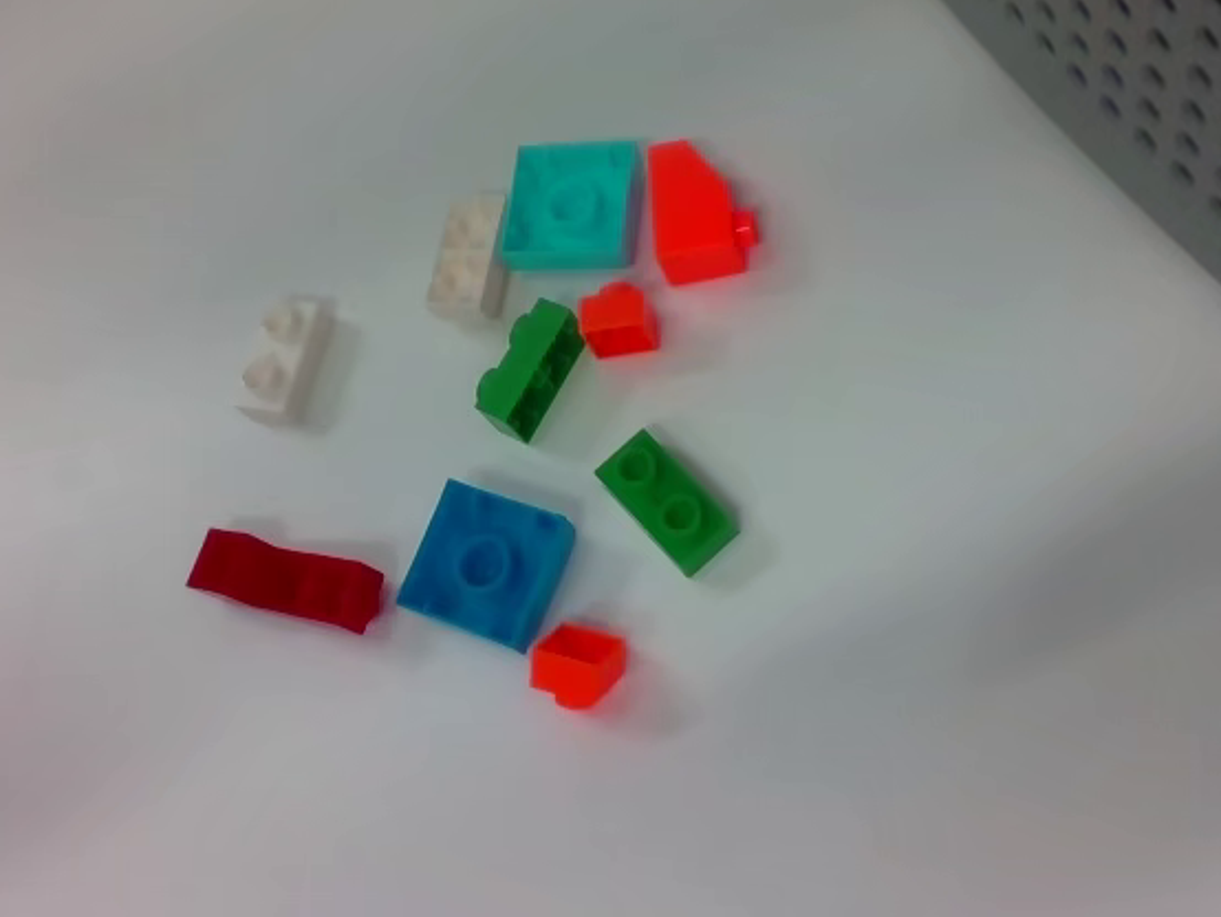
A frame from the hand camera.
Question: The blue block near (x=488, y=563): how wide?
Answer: 3.4 cm

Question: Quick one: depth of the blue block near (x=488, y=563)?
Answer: 30.0 cm

